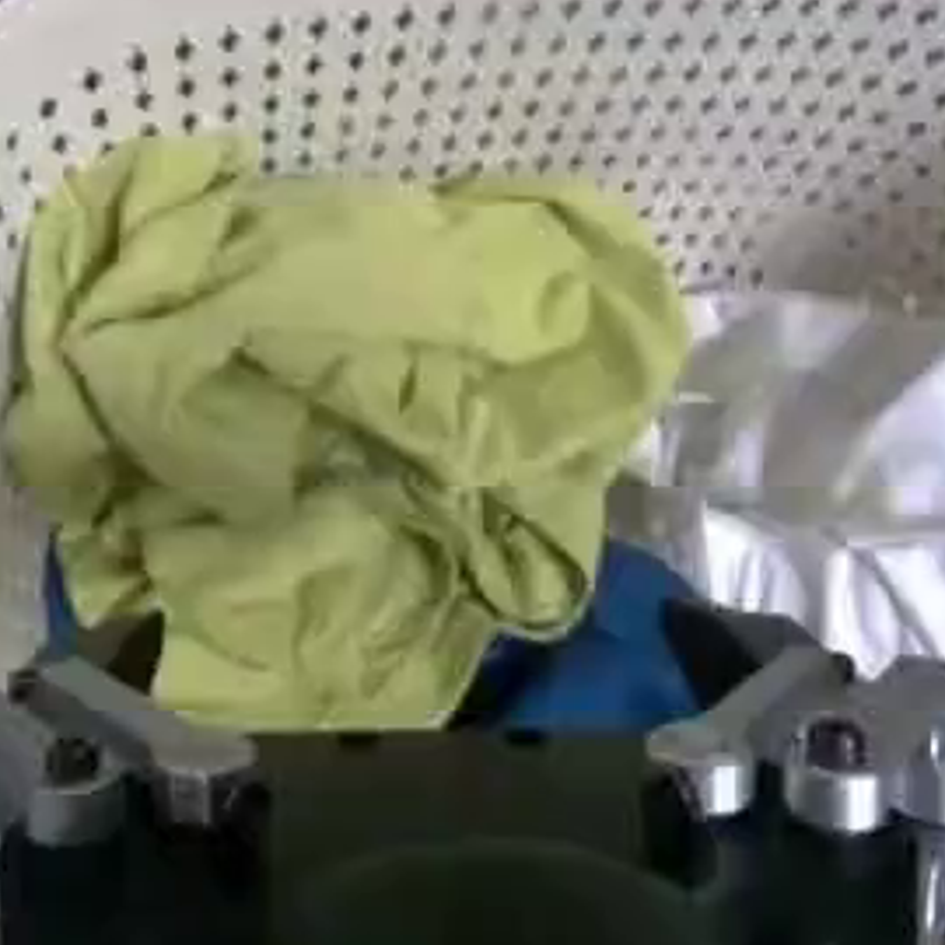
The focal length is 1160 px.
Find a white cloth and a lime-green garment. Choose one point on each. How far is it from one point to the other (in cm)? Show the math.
White cloth: pixel (834, 502), depth: about 35.2 cm
Lime-green garment: pixel (351, 365), depth: about 31.3 cm
Difference in the image plane: about 15.3 cm
Depth difference = 35.2 - 31.3 = 3.9 cm
Straight-line distance = sqrt(difference in the image plane^2 + depth difference^2) = sqrt(15.3^2 + 3.9^2) = 15.8 cm
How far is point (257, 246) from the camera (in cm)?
31.8
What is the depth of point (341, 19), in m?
0.308
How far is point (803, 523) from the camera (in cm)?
35.5
